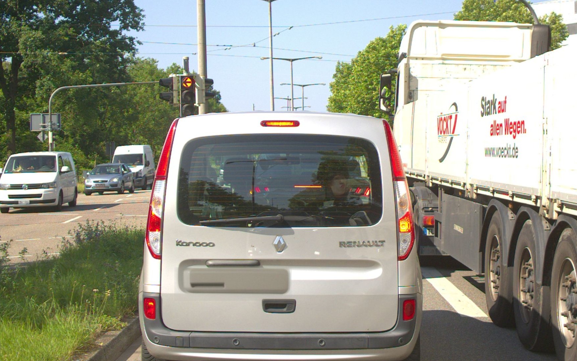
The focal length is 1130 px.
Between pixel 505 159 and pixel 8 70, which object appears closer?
pixel 505 159

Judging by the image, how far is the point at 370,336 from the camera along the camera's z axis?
667 centimetres

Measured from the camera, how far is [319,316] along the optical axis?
6.66 meters

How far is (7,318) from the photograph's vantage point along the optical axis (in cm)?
849

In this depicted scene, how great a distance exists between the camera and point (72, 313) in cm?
932

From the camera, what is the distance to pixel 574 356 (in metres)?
7.27

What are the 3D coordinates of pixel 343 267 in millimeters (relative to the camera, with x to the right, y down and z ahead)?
(325, 512, 6690)

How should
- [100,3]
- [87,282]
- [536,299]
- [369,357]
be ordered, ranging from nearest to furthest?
[369,357]
[536,299]
[87,282]
[100,3]

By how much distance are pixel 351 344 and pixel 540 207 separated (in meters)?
2.42

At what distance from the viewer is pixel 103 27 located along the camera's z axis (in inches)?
2927

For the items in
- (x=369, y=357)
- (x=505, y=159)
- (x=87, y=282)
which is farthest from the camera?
(x=87, y=282)

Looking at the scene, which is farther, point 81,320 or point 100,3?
point 100,3

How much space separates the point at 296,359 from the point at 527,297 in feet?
11.2

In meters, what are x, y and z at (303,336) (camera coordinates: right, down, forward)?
(0.09, 0.91, 6.66)

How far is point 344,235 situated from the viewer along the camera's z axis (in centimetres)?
667

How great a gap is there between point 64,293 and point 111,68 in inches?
2612

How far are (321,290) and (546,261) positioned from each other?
2.35m

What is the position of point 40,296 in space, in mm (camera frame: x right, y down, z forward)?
(-2259, 1047, 10352)

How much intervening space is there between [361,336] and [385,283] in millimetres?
343

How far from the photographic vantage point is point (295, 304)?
667cm

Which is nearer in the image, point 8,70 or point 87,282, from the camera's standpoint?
point 87,282

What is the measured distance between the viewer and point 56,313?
28.5 feet

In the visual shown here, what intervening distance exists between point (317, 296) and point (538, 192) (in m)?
2.26
